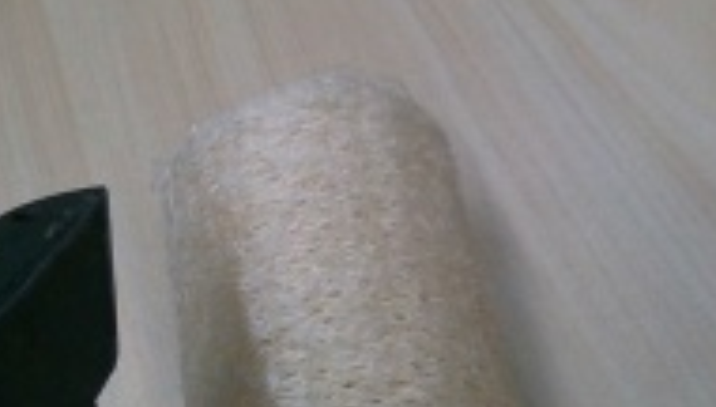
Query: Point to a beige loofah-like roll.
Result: column 363, row 363
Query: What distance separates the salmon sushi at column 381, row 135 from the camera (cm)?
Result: I can't spot any salmon sushi.
